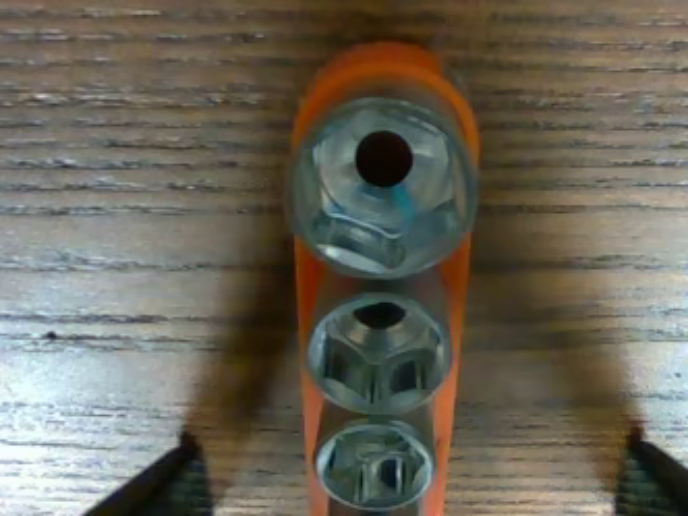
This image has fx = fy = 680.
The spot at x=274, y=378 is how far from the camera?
0.092 metres
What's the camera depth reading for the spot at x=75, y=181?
0.083 metres
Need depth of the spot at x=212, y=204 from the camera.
0.082 metres
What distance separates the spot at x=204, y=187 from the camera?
0.081 metres
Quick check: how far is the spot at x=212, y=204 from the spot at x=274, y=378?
0.026 metres
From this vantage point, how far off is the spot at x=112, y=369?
0.094 metres
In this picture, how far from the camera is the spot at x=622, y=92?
0.071 metres
